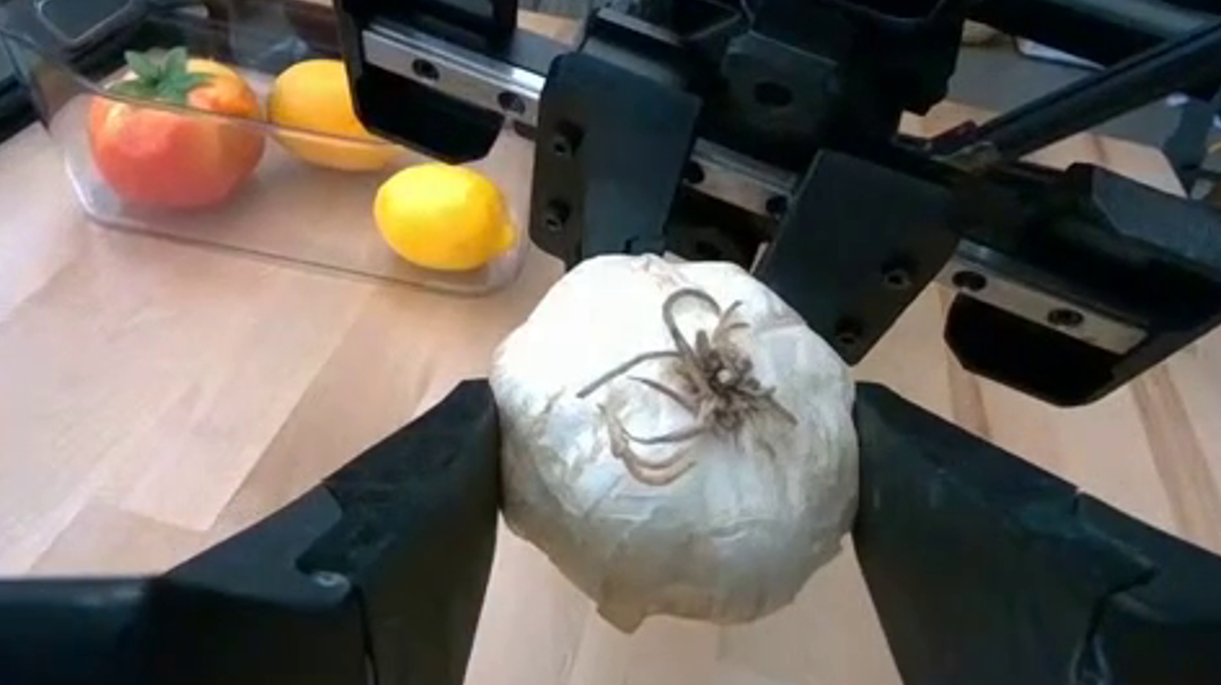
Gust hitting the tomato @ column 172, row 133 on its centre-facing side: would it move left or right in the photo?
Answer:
left
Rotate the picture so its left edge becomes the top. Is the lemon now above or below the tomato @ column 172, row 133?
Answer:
below
